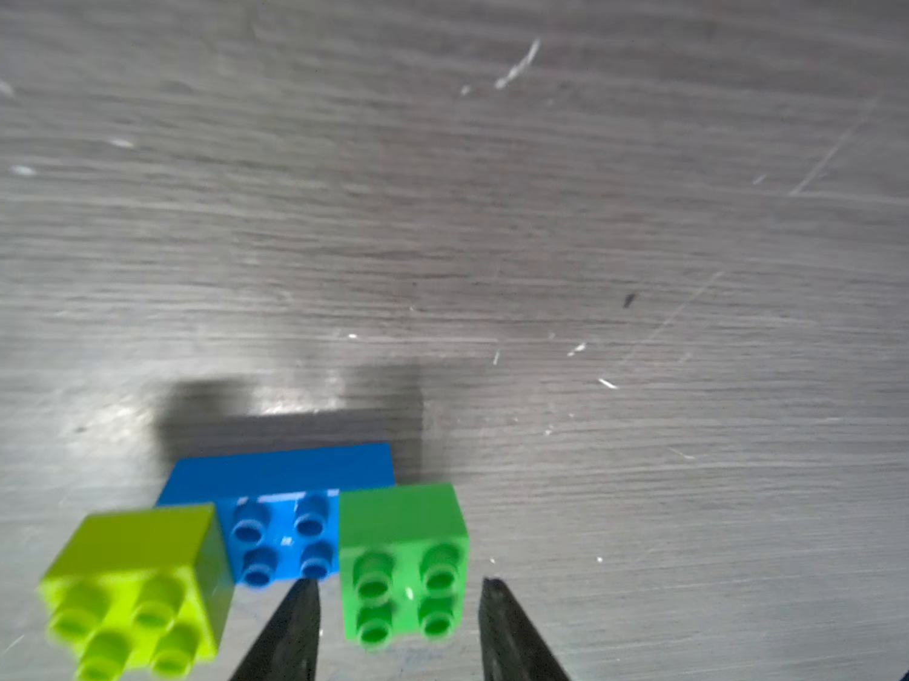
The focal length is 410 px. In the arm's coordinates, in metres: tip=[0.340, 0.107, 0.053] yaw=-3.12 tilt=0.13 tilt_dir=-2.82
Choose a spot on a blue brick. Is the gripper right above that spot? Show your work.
Blue brick: pixel (271, 493)
Going straight down, the gripper lands at: (413, 586)
Error right in the image ≈ -0.036 m
Error up in the image ≈ 0.011 m
Image right, in the arm's axes = (cos(yaw), sin(yaw)) = (cos(-3.12), sin(-3.12)) = (-1.000, -0.022)
Image up, in the arm's axes = (-sin(yaw), cos(yaw)) = (0.022, -1.000)
Move = error right * image right + error up * image up = -0.036 * (-1.000, -0.022) + 0.011 * (0.022, -1.000) = (0.036, -0.010) m
New position = tip + move = (0.340, 0.107) + (0.036, -0.010) = (0.376, 0.097) m
Distance to move = sqrt(0.036^2 + (-0.010)^2) = 0.037 m
Lined up (within 0.02 m)? 0.037 >= 0.02, so no
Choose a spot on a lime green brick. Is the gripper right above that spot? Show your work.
Lime green brick: pixel (138, 581)
Going straight down, the gripper lands at: (413, 586)
Error right in the image ≈ -0.061 m
Error up in the image ≈ 0.007 m
Image right, in the arm's axes = (cos(yaw), sin(yaw)) = (cos(-3.12), sin(-3.12)) = (-1.000, -0.022)
Image up, in the arm's axes = (-sin(yaw), cos(yaw)) = (0.022, -1.000)
Move = error right * image right + error up * image up = -0.061 * (-1.000, -0.022) + 0.007 * (0.022, -1.000) = (0.061, -0.006) m
New position = tip + move = (0.340, 0.107) + (0.061, -0.006) = (0.401, 0.101) m
Distance to move = sqrt(0.061^2 + (-0.006)^2) = 0.061 m
Lined up (within 0.02 m)? 0.061 >= 0.02, so no
